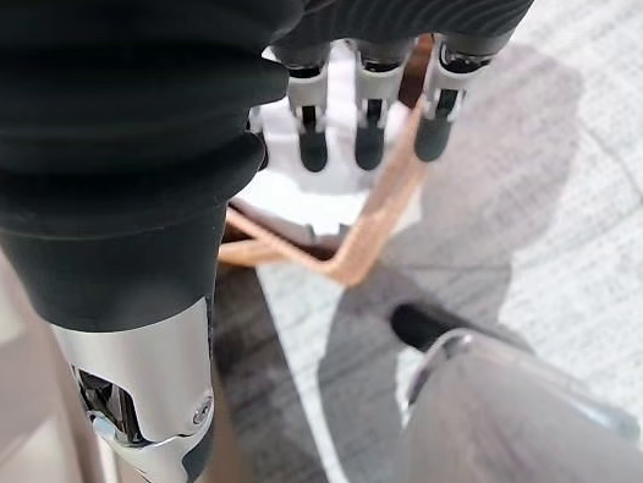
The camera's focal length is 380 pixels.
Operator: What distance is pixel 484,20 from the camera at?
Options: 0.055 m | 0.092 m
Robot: 0.092 m
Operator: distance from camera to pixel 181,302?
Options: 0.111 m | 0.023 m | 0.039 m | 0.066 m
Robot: 0.066 m
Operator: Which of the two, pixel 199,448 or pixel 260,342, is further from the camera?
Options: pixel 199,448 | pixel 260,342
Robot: pixel 260,342
